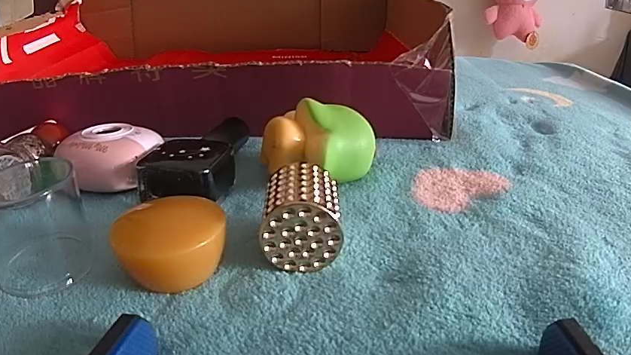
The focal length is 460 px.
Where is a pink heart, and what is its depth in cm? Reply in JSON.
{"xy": [444, 190], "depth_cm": 19.6}
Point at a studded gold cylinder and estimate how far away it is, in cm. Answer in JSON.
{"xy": [302, 224], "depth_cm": 13.5}
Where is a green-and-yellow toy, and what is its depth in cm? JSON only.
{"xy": [331, 136], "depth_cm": 18.3}
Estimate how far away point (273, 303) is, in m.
0.127
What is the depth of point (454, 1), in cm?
122.9
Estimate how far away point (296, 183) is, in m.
0.144
